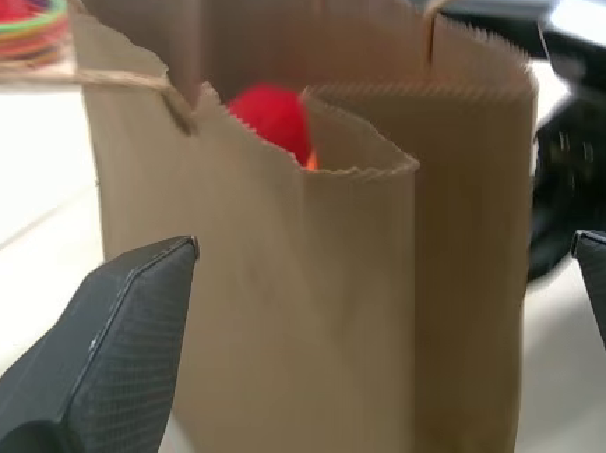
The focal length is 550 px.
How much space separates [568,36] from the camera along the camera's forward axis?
0.568ft

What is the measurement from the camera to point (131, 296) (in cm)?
7.3

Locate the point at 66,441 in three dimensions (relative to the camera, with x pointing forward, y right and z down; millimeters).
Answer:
(59, -25, 22)

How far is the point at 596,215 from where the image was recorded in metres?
0.212

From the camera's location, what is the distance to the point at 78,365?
6.2 centimetres

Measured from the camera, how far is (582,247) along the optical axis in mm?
99

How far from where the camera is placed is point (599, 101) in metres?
0.191

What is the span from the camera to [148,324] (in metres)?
0.076

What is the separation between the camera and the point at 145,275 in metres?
0.079

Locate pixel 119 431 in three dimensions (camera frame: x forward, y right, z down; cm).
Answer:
(6.6, -2.2, 2.4)

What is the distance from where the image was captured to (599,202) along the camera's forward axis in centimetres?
21.0
